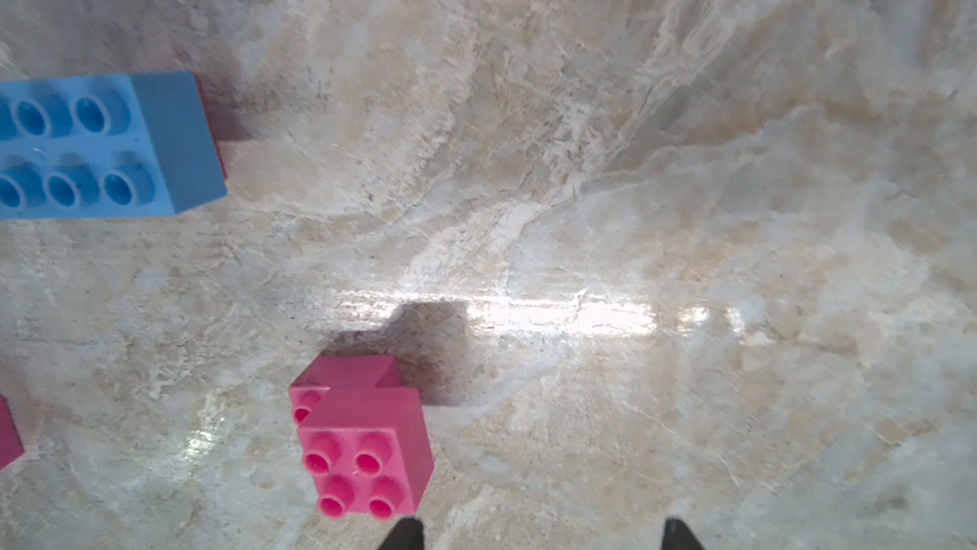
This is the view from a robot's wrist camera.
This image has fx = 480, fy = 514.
Q1. So how far is the red stepped lego assembly at pixel (360,418) from the small pink brick at pixel (335,371)?
A1. 33 mm

Q2. What is the maximum extent of the red stepped lego assembly at pixel (360,418)?
A2. 54 mm or so.

